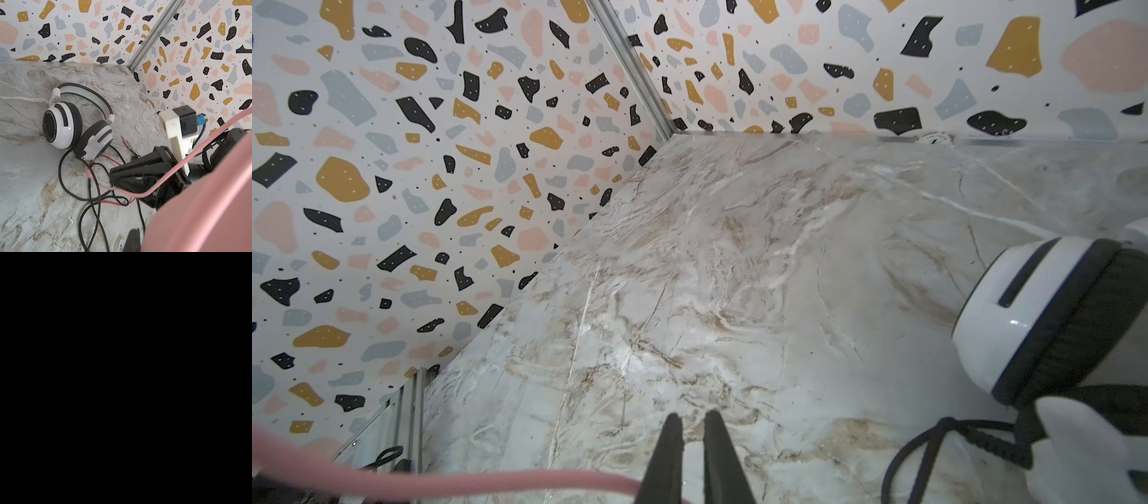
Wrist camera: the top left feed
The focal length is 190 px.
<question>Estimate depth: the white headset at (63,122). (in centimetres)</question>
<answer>about 42.2 cm</answer>
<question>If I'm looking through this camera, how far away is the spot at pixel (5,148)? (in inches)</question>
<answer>about 16.7 in</answer>
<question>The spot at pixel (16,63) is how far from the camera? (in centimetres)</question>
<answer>about 55.8 cm</answer>
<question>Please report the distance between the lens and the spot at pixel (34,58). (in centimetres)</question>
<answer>about 61.5 cm</answer>
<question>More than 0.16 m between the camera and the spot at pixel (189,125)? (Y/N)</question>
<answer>Y</answer>
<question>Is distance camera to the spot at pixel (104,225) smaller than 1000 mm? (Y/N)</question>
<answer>Y</answer>
